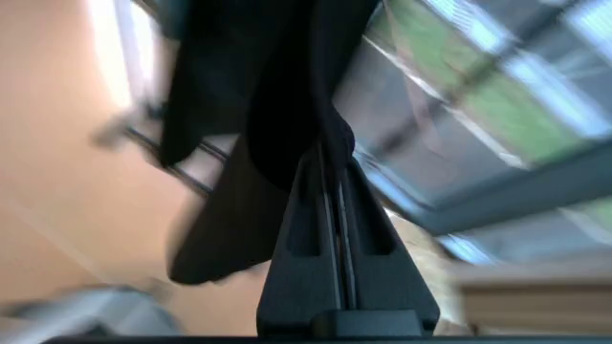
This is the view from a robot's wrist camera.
Estimate depth: the point at (193, 187).
Approx. 1105mm.
So how far away from us is the point at (34, 105) in this picture?
Approx. 1027mm.
Determine whether the point at (180, 312) is positioned at a distance of less than 2000mm from the camera. True or false?
True.
Can you tell how far the point at (218, 330) is from the camera?
Approx. 987mm.
